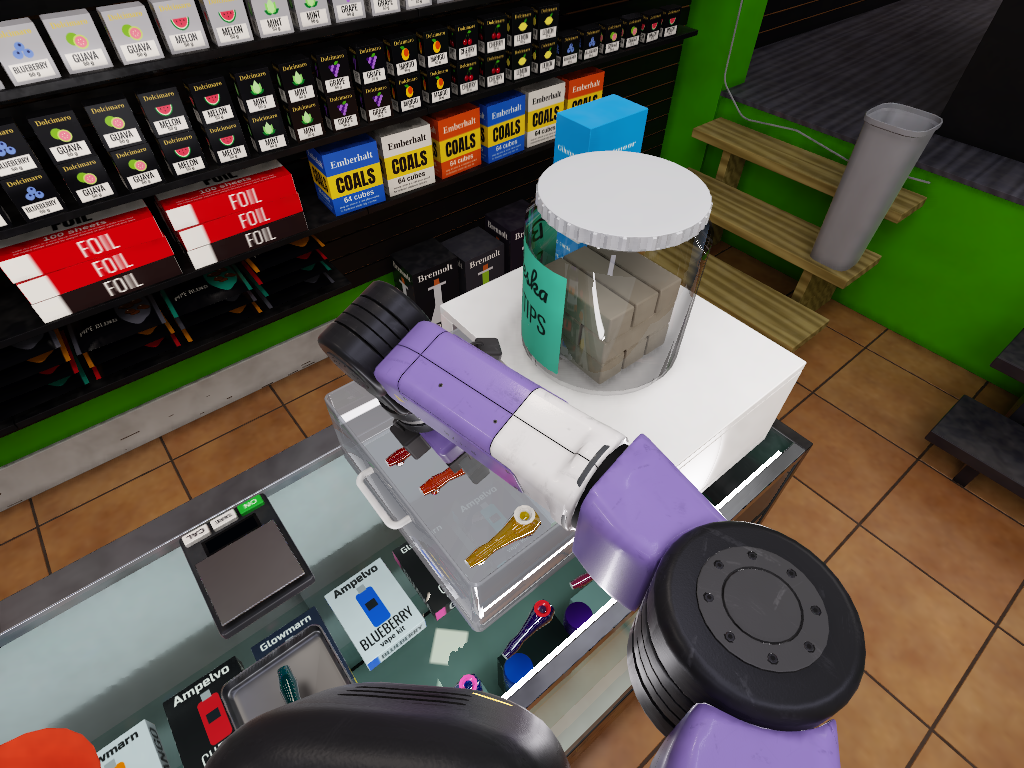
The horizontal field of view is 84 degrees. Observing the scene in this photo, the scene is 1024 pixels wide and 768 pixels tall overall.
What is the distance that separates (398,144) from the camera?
64.10 inches

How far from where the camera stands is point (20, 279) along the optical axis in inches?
48.47

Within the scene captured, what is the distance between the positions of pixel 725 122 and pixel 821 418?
1.384m

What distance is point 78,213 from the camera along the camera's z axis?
1219 millimetres

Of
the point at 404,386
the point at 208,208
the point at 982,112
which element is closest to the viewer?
the point at 404,386

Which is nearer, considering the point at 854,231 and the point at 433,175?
the point at 433,175

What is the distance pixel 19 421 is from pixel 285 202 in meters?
0.843

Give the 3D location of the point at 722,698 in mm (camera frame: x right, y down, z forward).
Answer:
(94, 140, 252)

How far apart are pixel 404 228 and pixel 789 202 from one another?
1.716 meters

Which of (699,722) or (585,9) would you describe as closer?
(699,722)

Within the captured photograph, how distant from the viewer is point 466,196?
2.282 m

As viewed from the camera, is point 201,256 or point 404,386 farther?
point 201,256

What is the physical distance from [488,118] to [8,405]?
150.1cm

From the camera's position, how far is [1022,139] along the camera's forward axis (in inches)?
80.74

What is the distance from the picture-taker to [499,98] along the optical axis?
1.786 metres

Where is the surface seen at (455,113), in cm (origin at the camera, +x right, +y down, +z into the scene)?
(-17.0, -81.3, 170.2)

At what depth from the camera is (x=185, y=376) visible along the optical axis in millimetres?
1967

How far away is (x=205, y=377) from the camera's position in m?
2.007

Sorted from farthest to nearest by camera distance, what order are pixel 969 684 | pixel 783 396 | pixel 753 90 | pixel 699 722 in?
pixel 753 90
pixel 969 684
pixel 783 396
pixel 699 722

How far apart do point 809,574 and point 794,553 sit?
0.012 m

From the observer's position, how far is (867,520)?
71.57 inches

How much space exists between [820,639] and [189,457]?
2.122 metres

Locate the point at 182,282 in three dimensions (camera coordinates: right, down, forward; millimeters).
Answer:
(-917, -282, 1576)
